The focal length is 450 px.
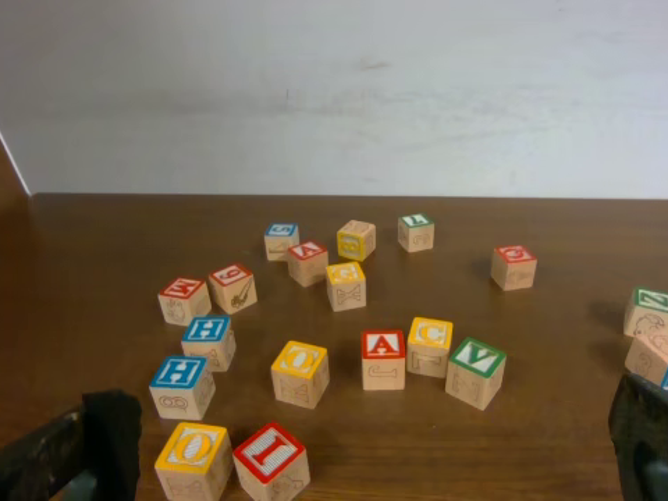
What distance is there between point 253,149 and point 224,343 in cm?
34.5

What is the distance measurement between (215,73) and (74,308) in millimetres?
324

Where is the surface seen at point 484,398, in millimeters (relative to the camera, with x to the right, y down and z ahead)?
(101, 99, 295)

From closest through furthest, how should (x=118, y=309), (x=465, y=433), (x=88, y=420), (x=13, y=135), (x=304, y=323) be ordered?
(x=88, y=420) → (x=465, y=433) → (x=304, y=323) → (x=118, y=309) → (x=13, y=135)

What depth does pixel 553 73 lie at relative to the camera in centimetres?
51.5

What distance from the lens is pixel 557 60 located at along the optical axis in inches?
19.99

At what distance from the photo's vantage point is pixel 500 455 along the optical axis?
0.889 feet

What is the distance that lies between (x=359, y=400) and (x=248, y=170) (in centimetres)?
40.8

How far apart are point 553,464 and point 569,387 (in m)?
0.07

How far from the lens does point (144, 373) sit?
35.5 cm

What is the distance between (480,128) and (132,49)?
0.45 m

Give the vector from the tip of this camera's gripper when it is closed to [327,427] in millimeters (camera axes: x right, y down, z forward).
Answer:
(-9, 83, 204)

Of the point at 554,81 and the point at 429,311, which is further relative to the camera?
the point at 554,81

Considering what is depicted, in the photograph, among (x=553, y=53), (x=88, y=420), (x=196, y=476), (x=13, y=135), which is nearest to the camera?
(x=88, y=420)

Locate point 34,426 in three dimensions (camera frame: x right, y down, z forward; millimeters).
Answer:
(-204, 120, 318)

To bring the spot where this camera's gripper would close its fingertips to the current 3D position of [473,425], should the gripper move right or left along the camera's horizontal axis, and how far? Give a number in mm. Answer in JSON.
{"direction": "right", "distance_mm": 87}

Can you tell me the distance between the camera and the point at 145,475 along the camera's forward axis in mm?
278

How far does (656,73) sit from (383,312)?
432 millimetres

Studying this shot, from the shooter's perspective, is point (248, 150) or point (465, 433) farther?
point (248, 150)

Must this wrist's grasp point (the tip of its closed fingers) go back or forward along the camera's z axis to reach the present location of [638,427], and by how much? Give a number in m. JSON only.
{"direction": "back", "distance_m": 0.020}

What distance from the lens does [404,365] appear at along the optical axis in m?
0.31

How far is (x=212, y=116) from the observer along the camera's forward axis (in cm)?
60.4

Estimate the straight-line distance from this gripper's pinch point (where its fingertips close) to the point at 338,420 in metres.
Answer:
0.22

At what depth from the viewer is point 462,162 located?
23.00 inches

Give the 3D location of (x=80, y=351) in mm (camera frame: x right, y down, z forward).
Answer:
(-209, 83, 383)

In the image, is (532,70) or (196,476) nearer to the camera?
(196,476)

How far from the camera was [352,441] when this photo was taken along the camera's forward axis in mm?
288
